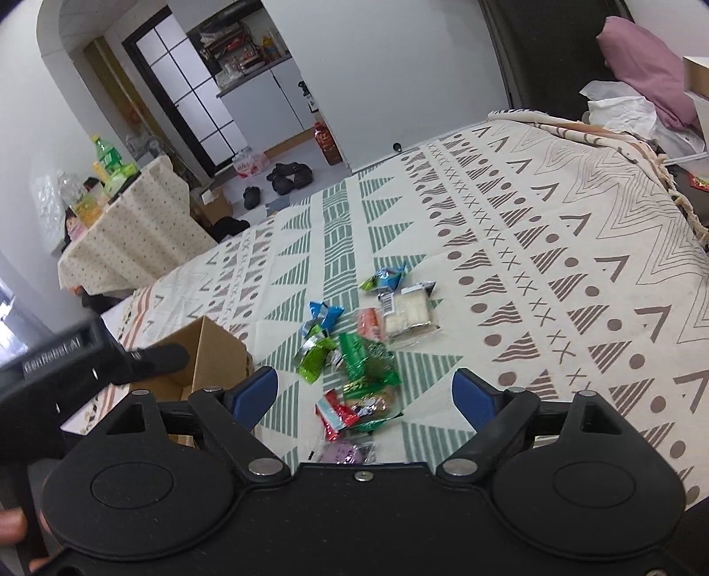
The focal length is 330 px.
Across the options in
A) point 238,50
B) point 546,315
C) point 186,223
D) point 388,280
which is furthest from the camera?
point 238,50

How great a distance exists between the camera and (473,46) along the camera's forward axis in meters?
1.167

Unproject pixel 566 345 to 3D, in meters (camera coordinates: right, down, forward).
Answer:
(0.184, 0.049, 0.257)

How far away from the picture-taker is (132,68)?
2059 mm

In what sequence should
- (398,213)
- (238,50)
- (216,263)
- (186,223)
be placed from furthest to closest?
(238,50) > (186,223) > (216,263) > (398,213)

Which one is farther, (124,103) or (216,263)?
(124,103)

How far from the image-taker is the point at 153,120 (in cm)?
248.0

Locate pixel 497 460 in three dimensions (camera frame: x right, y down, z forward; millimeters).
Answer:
(28, 36, 59)

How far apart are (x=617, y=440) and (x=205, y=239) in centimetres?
115.3

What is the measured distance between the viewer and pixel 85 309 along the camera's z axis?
129.1 centimetres

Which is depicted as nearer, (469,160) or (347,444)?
(347,444)

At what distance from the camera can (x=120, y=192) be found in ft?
2.569

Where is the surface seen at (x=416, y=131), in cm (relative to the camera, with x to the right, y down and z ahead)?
(26.5, -79.7, 150.1)

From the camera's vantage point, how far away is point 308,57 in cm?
122.3

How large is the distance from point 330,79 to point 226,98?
4.625ft

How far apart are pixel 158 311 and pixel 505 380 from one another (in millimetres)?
740

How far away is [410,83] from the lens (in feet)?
4.334

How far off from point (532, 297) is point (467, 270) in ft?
0.290

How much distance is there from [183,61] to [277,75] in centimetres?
112.3

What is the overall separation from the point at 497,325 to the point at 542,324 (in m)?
0.046

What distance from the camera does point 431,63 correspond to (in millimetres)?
1244

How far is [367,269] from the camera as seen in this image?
45.1cm
